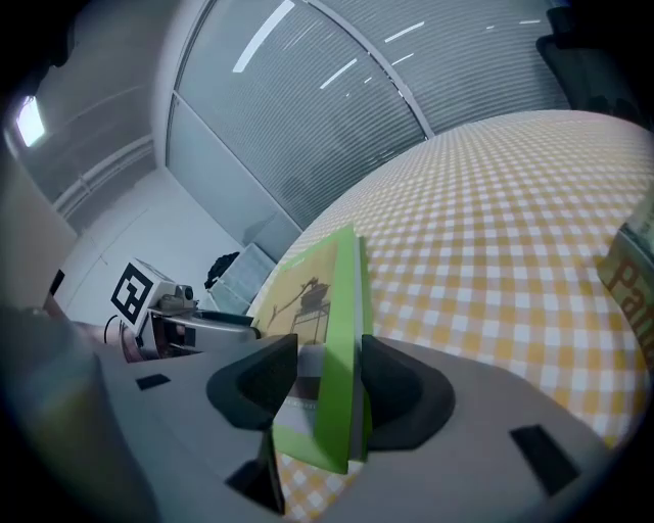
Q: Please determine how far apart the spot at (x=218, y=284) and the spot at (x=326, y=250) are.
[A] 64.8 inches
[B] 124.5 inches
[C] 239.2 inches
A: [A] 64.8 inches
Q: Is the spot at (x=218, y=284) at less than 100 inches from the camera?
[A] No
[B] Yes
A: [B] Yes
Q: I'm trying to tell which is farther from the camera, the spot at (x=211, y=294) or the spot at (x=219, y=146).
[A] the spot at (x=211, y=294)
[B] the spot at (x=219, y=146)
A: [A] the spot at (x=211, y=294)
